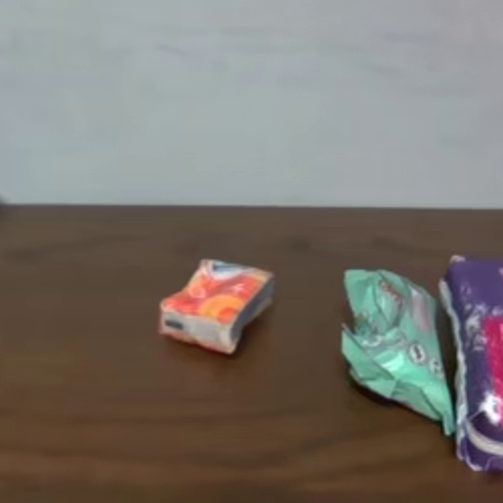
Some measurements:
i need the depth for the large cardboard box not in frame
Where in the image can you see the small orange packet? <220, 306>
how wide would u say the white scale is not visible
